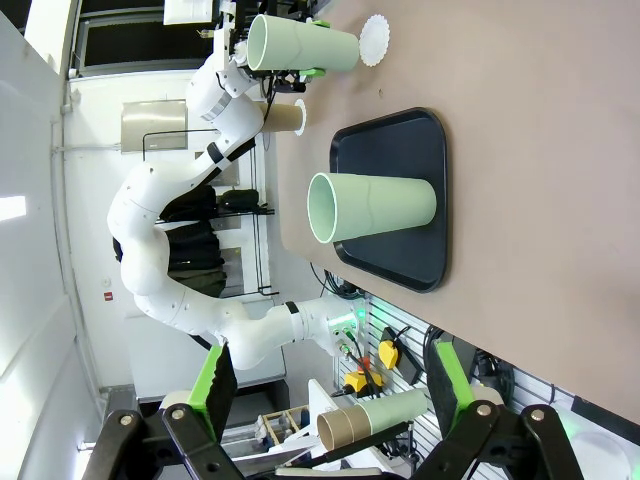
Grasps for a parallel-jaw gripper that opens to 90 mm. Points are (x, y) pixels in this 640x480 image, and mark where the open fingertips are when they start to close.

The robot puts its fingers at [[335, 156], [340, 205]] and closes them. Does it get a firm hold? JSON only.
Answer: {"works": true}

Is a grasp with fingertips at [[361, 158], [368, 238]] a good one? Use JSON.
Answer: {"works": false, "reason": "slips"}

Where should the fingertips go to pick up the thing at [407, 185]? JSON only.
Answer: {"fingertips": [[344, 168], [354, 241]]}

